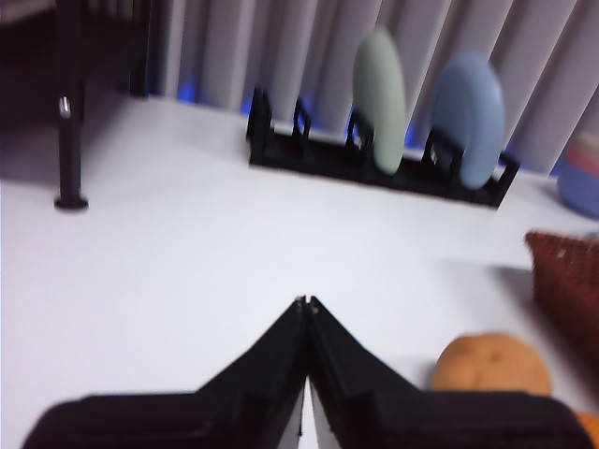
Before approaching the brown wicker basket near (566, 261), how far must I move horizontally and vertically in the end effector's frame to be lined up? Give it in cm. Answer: Shift 27.3 centimeters right and 12.2 centimeters down.
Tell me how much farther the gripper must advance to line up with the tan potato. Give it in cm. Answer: 11.1 centimeters forward.
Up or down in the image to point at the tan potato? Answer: Down, toward the tan potato.
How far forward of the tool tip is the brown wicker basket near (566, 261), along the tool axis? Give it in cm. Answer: Still 29.3 centimeters.
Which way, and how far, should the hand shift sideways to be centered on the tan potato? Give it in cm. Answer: Looks like 11.4 centimeters right.
